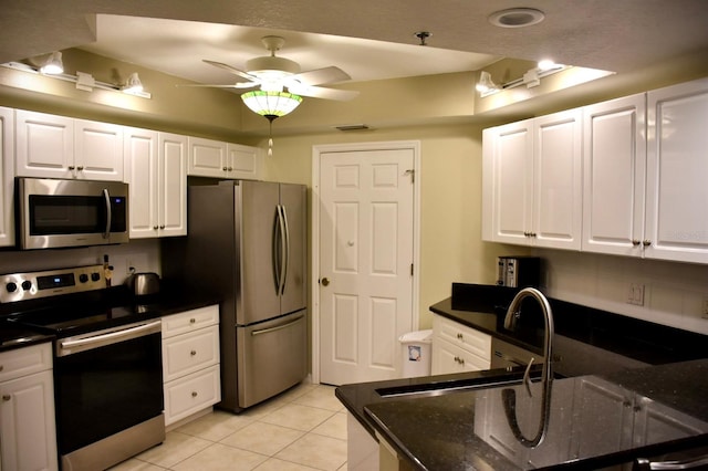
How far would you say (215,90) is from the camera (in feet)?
13.5

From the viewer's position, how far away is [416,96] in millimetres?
3779

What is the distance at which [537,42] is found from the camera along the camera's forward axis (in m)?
2.03

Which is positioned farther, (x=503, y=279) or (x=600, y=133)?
(x=503, y=279)

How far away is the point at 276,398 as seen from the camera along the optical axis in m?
4.17

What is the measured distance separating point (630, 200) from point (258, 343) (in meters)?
2.79

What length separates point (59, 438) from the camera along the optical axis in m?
2.70

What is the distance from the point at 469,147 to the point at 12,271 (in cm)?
336

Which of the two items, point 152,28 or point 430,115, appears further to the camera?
point 430,115

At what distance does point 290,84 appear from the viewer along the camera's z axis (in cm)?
298

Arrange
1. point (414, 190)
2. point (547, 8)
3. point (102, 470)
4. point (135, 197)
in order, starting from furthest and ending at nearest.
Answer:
1. point (414, 190)
2. point (135, 197)
3. point (102, 470)
4. point (547, 8)

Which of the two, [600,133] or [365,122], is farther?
[365,122]

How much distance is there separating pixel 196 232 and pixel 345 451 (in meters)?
2.01

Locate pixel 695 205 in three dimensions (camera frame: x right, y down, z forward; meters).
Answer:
(1.50, -0.13, 2.12)

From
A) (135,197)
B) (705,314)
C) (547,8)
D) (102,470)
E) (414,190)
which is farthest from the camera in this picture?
(414,190)

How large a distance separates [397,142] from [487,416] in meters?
3.16

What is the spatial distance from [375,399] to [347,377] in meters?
2.87

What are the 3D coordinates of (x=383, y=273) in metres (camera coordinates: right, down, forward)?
(0.26, 0.34, 4.25)

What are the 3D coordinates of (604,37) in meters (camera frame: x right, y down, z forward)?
(1.00, -0.79, 1.92)

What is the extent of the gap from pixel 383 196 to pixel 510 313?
2.70 m

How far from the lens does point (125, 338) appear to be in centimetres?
306

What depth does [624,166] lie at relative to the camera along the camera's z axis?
2447mm

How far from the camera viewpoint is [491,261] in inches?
152
